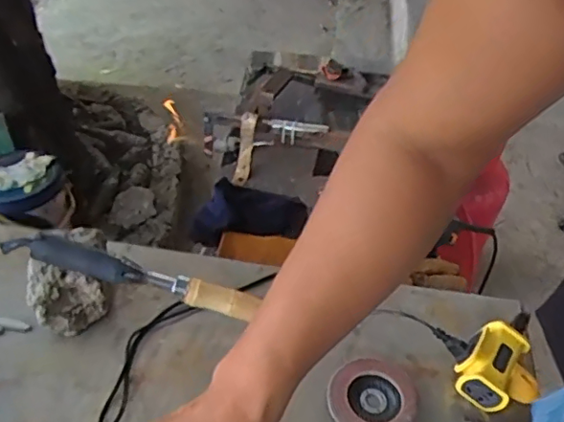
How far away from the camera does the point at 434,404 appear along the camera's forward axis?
62.3 centimetres

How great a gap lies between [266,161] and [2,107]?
2.497 ft

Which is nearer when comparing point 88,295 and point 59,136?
point 88,295

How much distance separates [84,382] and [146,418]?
84 millimetres

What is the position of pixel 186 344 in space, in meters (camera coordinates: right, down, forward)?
(-0.109, 0.153, 0.653)

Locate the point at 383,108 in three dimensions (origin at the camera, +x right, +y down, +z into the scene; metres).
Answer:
(0.069, -0.069, 0.390)

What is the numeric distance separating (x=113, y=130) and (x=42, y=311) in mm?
1391

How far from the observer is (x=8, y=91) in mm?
1426

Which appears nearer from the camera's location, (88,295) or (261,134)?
(88,295)

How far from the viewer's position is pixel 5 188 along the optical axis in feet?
4.331

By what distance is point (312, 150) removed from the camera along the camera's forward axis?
1.138 meters

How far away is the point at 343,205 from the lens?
0.392 m

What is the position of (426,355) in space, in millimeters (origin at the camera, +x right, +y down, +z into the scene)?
(166, 166, 663)

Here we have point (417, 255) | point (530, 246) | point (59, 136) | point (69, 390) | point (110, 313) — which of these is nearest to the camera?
point (417, 255)

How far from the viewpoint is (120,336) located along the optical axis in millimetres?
672

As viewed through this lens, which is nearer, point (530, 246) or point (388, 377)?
point (388, 377)

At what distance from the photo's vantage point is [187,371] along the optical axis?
0.631m

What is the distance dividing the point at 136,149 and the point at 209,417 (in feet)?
5.230

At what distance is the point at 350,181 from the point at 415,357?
0.341m

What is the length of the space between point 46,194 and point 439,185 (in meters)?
1.184

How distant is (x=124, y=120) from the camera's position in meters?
1.979

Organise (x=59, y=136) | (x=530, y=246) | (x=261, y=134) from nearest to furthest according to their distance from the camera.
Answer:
1. (x=261, y=134)
2. (x=59, y=136)
3. (x=530, y=246)

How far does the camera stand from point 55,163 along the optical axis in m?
1.411
